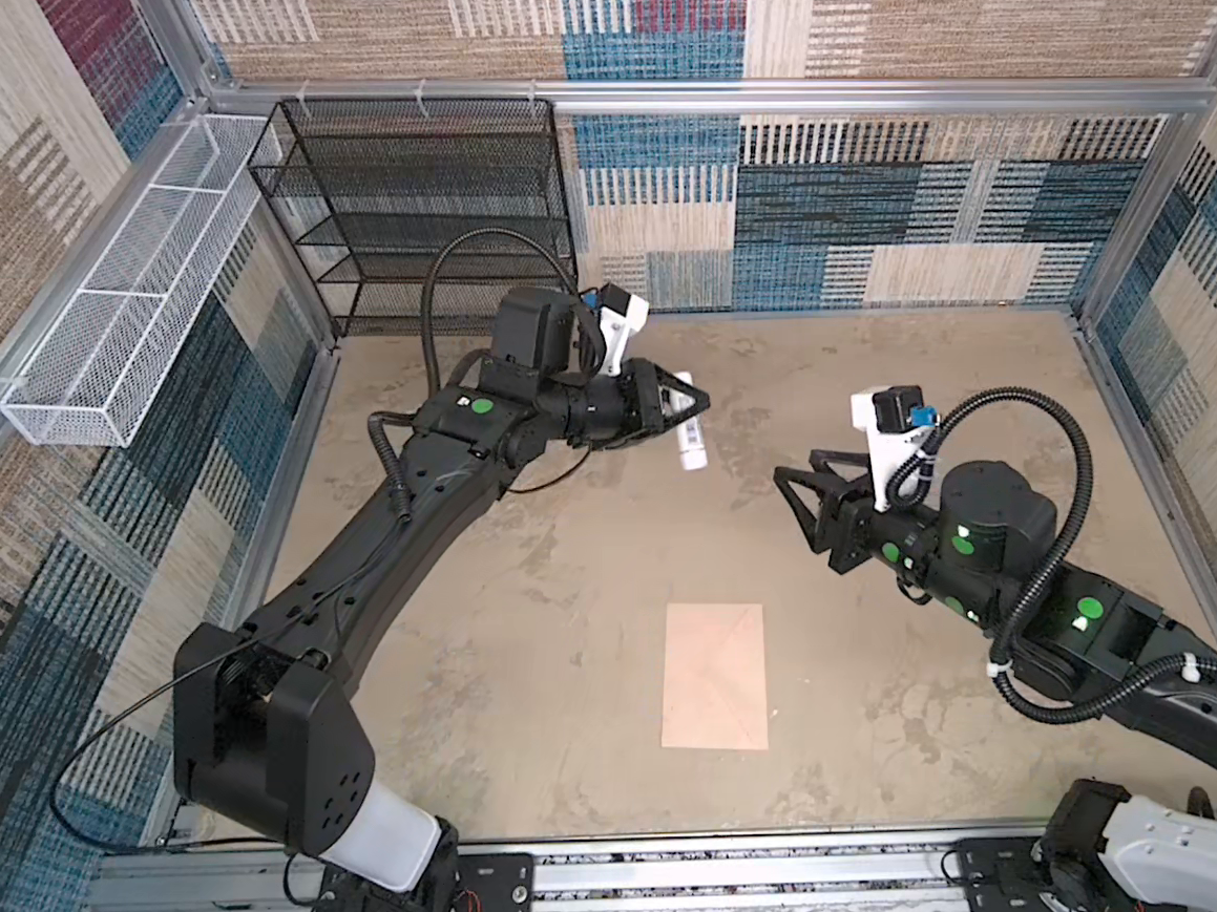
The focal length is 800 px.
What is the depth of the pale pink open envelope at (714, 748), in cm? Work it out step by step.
Endpoints: (659, 746), (768, 750)
Physical size ≈ 11.5 cm
Size in the image = sqrt((768 - 659)^2 + (750 - 746)^2) = 109 px
Depth = focal length * physical size / size in the image = 800 * 11.5 / 109 = 84.4 cm
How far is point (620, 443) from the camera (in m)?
0.717
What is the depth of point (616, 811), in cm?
79.8
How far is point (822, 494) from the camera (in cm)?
62.2
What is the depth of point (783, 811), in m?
0.798
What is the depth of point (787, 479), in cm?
67.2
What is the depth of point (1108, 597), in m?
0.528
